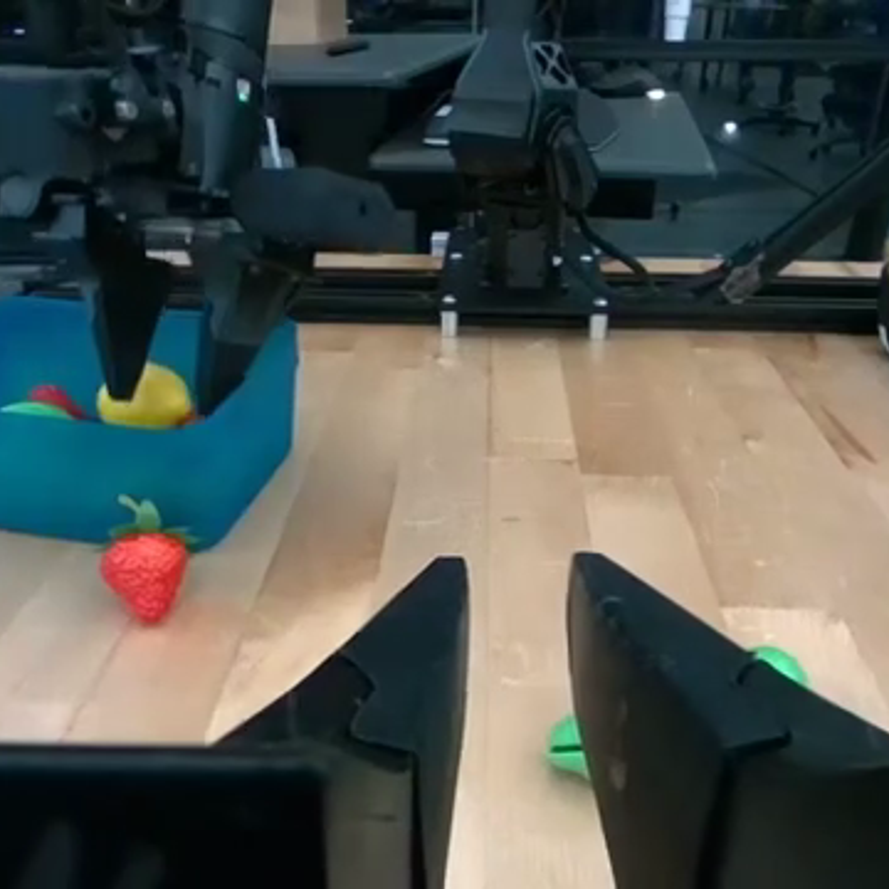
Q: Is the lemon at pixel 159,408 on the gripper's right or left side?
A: That's left.
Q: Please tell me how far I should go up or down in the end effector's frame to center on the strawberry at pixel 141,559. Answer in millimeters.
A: It's 87 millimeters down.
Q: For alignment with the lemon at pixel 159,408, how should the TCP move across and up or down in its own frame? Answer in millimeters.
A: The gripper should go 158 millimeters to the left and 62 millimeters down.
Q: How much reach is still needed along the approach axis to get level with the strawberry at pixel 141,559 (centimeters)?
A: About 17.5 centimeters, forward only.
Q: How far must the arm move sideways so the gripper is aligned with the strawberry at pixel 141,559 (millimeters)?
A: Maybe 128 millimeters to the left.
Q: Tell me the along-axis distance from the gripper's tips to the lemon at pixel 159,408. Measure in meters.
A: Roughly 0.290 meters.
